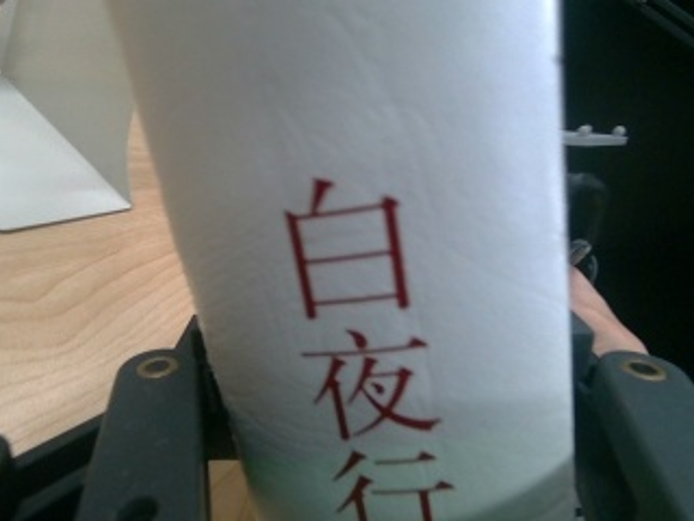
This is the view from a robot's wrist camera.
Estimate how far from the lens point (x=256, y=51) is. I need it in inches.
-> 2 inches
Depth-wise, how much farther is point (x=92, y=126) than point (x=348, y=79)?
(1) 9 inches
(2) 18 inches
-> 1
depth from camera for point (x=374, y=27)
(1) 3 inches
(2) 2 inches
-> 2
What's nearer the camera in this picture, point (x=94, y=361) or point (x=365, y=350)?
(1) point (x=365, y=350)
(2) point (x=94, y=361)
-> 1
From the camera, how far is point (x=632, y=46)?
(1) 33 inches
(2) 15 inches
(3) 7 inches
-> 1
